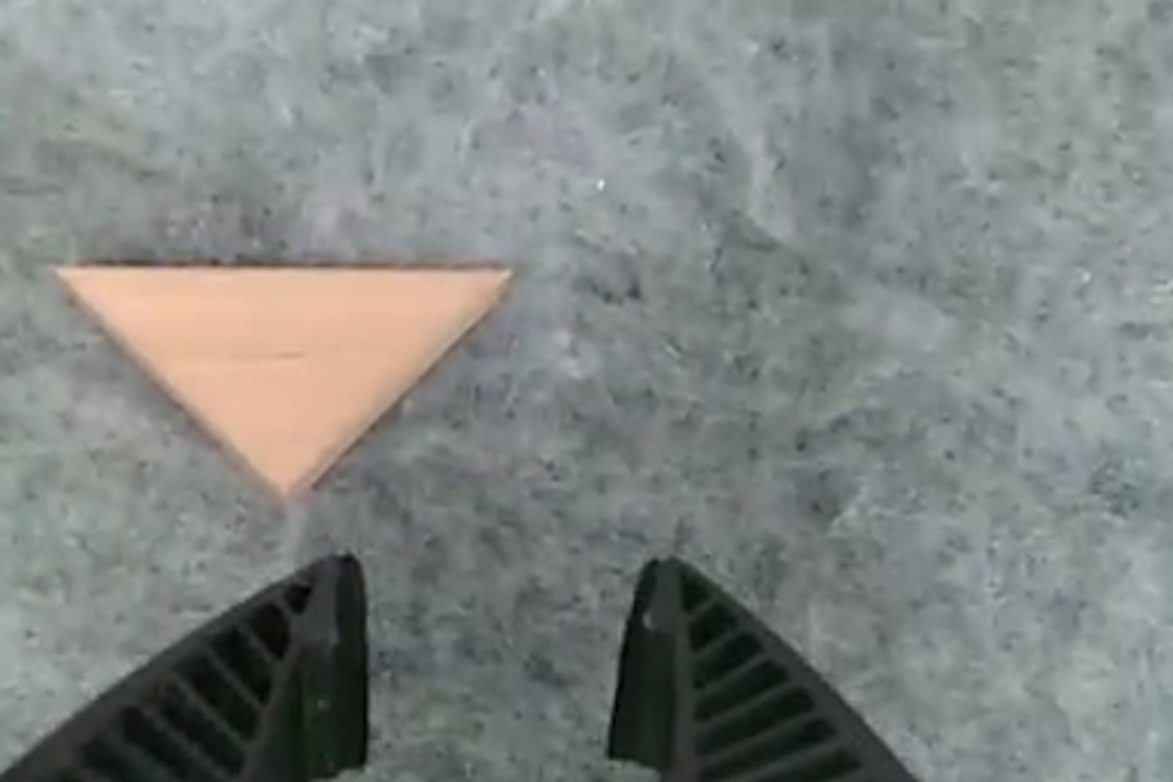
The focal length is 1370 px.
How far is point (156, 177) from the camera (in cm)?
15.5
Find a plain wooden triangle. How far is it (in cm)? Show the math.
Location: (283, 353)
Endpoints: (280, 492), (283, 268)
Span in pixels = sqrt((283 - 280)^2 + (492 - 268)^2) = 224 px
True span ≈ 2.4 cm
Distance from the camera = focal length * true span / span in pixels = 1370 * 2.4 / 224 = 14.7 cm
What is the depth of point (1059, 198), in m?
0.171
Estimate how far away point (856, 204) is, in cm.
16.6
